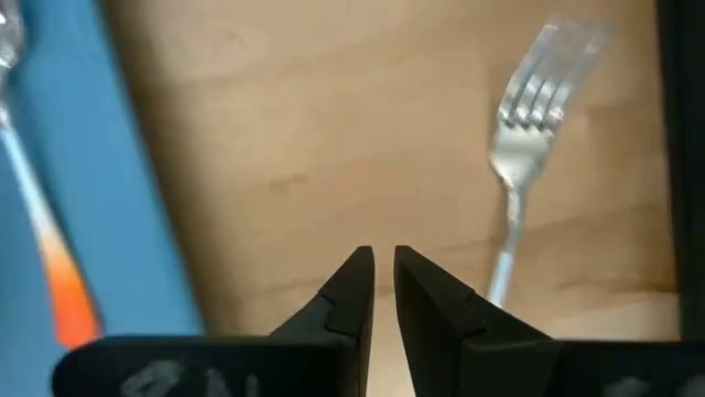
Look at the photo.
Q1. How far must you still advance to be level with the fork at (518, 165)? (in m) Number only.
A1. 0.045

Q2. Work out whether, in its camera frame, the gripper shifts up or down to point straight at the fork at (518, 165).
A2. up

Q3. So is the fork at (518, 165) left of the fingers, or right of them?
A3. right

